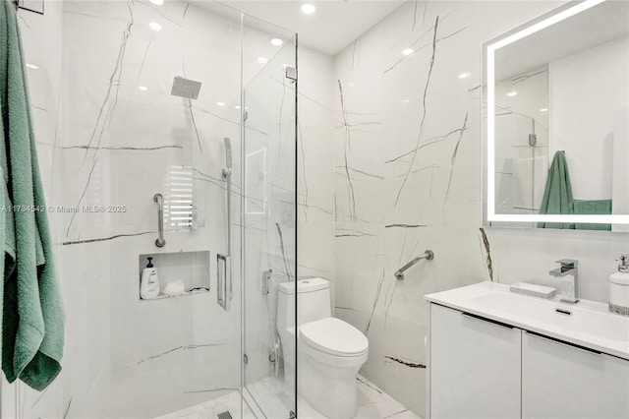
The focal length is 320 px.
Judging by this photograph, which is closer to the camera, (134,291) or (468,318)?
(468,318)

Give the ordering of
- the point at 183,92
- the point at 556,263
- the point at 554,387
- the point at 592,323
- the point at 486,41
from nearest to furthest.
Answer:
the point at 554,387 < the point at 592,323 < the point at 556,263 < the point at 486,41 < the point at 183,92

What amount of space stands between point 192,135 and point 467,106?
1.57m

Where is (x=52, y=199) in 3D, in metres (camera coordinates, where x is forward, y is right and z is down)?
(1.40, -1.16, -0.05)

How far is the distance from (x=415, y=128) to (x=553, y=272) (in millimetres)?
1104

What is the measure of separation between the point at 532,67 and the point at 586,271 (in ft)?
3.02

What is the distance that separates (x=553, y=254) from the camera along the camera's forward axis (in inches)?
52.9

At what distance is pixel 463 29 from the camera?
1693 millimetres

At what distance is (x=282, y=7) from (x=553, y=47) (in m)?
1.56

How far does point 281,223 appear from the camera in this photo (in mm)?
1647

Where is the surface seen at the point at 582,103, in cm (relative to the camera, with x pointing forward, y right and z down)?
(128, 108, -43)

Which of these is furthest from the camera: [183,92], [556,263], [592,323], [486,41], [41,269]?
[183,92]

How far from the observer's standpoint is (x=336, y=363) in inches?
68.8

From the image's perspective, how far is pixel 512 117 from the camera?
150 centimetres

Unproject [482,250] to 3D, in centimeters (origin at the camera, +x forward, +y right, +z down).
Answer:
(160, 85, 21)

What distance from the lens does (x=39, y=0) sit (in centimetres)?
108

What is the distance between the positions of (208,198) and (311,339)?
1.06m

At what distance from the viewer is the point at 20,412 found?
3.17 ft

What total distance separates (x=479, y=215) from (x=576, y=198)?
1.34 feet

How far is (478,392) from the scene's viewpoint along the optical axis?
1.13 meters

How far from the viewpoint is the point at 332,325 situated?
6.92 ft

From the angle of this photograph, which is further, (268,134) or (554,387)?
(268,134)
